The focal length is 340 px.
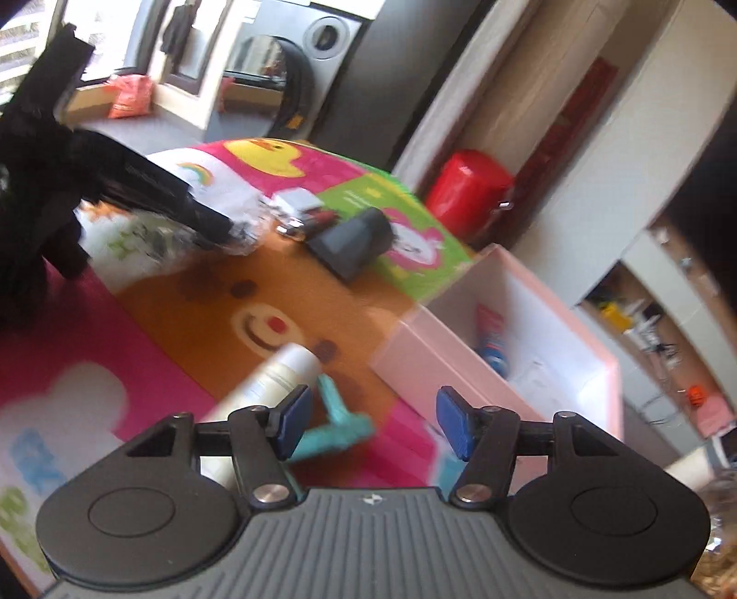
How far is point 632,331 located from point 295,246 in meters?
2.103

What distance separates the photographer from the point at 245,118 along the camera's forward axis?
4.149 ft

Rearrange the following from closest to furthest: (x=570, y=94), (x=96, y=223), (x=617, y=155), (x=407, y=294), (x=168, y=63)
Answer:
(x=96, y=223) → (x=407, y=294) → (x=570, y=94) → (x=617, y=155) → (x=168, y=63)

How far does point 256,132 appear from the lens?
1240 millimetres

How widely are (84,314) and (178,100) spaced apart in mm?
1963

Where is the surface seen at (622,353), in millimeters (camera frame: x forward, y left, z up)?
(1549, -1398, -234)

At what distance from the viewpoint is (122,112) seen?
1332 mm

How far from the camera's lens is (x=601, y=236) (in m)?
1.358

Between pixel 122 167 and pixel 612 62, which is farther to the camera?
pixel 612 62

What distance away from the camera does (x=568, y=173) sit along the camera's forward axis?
4.346ft

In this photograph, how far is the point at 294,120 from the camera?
122.4cm

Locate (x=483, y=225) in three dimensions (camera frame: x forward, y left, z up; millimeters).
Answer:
(1191, -404, 316)

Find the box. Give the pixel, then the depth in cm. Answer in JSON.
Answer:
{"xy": [442, 360], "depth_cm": 21.6}

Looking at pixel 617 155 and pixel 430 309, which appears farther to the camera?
pixel 617 155

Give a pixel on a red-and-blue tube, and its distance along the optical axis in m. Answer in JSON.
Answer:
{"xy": [493, 341], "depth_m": 0.318}

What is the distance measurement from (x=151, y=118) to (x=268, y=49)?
953mm

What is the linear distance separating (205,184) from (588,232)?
1631 mm

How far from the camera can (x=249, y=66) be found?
3.720 feet

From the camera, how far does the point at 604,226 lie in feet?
4.363

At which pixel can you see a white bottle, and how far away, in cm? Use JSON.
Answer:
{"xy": [281, 373], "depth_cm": 18.3}
